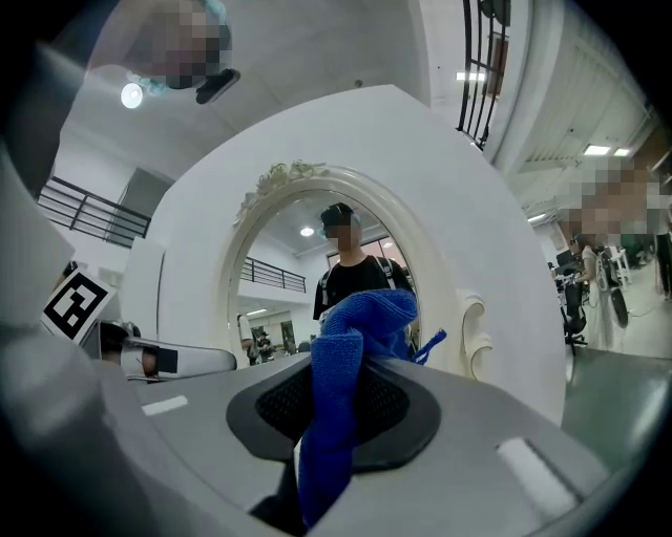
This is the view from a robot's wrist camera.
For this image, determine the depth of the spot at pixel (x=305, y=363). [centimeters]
8.4
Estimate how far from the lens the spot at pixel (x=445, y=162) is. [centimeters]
26.2
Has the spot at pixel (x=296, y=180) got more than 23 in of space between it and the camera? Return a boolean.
False
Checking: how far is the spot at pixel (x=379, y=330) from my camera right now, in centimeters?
9.7
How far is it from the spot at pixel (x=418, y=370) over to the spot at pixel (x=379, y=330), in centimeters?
3.4
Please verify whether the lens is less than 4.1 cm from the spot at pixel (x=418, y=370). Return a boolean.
False
